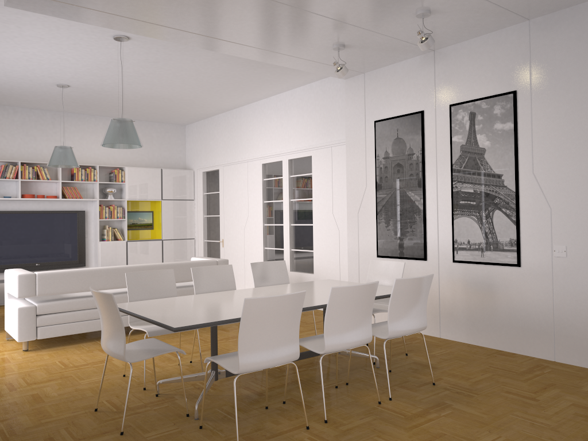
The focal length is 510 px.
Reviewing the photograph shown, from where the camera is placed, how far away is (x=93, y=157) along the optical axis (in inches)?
396

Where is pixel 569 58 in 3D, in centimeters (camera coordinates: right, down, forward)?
(256, -141, 474)

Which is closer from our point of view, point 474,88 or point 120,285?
point 474,88

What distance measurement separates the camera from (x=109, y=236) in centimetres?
990

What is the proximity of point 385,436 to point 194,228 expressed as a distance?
8.23m

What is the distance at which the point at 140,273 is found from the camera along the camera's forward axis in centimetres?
477

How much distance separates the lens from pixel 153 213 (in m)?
10.7

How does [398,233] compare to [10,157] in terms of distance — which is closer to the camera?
[398,233]

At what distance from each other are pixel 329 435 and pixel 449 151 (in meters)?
3.60

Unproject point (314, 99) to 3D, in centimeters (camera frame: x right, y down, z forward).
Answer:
(32, -171, 784)

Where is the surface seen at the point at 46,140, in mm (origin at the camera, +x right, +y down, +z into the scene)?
(-4627, -1289, 9530)

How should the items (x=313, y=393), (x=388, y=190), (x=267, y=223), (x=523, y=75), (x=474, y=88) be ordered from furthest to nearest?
(x=267, y=223) > (x=388, y=190) > (x=474, y=88) > (x=523, y=75) > (x=313, y=393)

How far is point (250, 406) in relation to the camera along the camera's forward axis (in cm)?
380

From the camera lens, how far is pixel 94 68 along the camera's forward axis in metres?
6.96

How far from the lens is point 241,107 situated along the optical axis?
9493 millimetres

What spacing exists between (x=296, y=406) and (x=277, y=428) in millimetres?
411

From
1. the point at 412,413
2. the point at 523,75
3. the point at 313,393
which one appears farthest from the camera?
the point at 523,75

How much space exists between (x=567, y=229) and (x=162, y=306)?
3.71 metres

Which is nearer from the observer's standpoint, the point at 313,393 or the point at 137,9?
the point at 313,393

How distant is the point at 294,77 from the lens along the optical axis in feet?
24.9

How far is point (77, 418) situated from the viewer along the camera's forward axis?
3617 mm

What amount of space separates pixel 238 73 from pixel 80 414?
508 centimetres

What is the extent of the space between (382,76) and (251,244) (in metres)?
4.06
